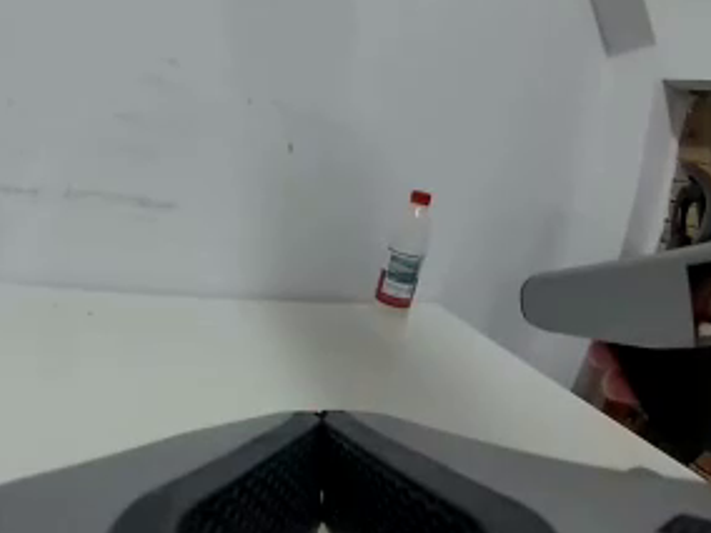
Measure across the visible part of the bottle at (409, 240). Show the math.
True span ≈ 19.3 cm
Edge pixels: (391, 306), (423, 193)
Apparent span = √((423 − 391)² + (306 − 193)²) = 117 px
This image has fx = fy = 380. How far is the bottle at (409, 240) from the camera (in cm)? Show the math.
Depth = focal length × true span ÷ apparent span = 380 × 19.3 ÷ 117 = 62.7 cm
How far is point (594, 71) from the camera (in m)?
0.867
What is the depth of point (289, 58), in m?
0.565
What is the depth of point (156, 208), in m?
0.534
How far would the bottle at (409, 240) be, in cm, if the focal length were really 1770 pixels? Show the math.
Depth = focal length × true span ÷ apparent span = 1770 × 19.3 ÷ 117 = 292.0 cm
